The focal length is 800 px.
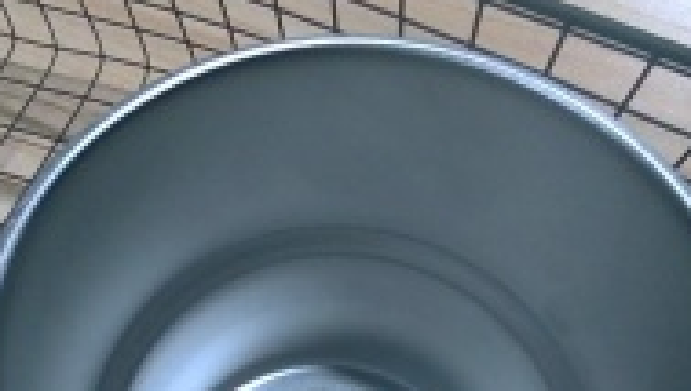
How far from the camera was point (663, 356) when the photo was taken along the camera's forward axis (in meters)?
0.089

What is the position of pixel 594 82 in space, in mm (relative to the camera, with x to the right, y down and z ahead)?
(64, -29, 216)

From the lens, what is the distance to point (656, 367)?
0.090m

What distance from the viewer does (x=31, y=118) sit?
0.657 ft

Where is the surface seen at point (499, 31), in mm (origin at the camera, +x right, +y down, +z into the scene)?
(41, -45, 223)

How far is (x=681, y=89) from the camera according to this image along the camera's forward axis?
8.41 inches

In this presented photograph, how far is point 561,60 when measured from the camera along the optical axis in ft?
0.721

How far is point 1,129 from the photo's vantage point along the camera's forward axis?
198 mm

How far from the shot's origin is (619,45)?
0.403 feet

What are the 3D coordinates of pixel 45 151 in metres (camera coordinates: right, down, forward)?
(-0.076, -0.011, 0.195)

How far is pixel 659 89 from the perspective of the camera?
0.214 m

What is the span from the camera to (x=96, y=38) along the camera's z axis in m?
0.212
